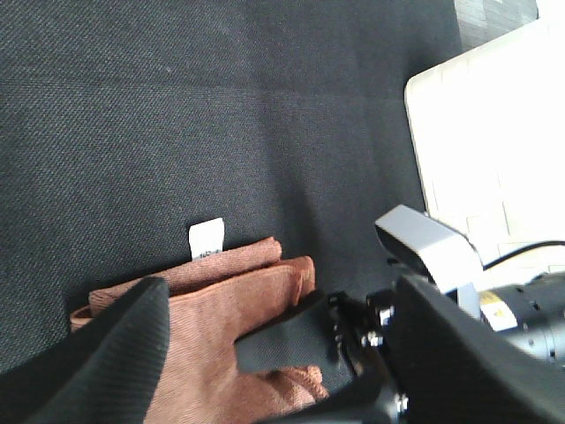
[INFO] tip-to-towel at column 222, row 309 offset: Left: 4 centimeters, down: 11 centimeters and forward: 15 centimeters.
